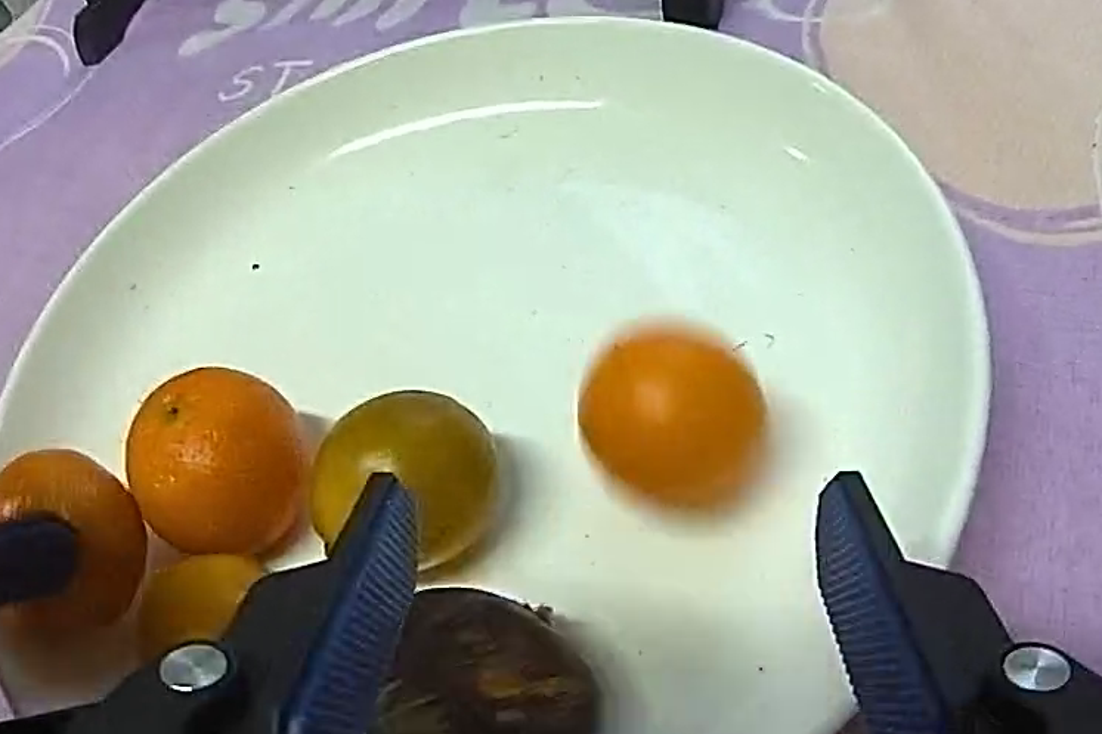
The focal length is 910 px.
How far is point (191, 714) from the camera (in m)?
0.068
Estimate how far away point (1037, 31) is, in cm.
26.8
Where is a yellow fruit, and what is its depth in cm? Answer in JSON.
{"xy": [421, 439], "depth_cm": 17.6}
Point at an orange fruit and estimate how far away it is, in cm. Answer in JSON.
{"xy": [668, 412], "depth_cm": 17.7}
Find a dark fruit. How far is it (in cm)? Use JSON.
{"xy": [486, 712], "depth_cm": 14.1}
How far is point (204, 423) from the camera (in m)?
0.184
